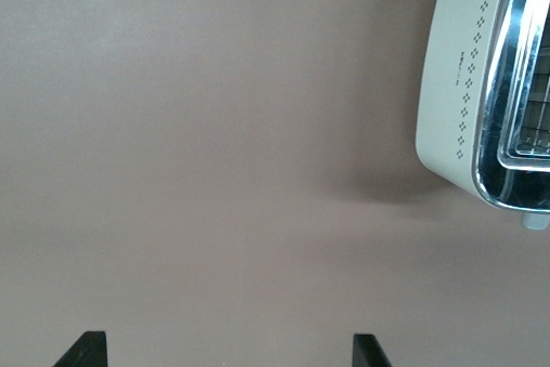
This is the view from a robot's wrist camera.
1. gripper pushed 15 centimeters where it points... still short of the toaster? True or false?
True.
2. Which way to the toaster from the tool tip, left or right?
Right.
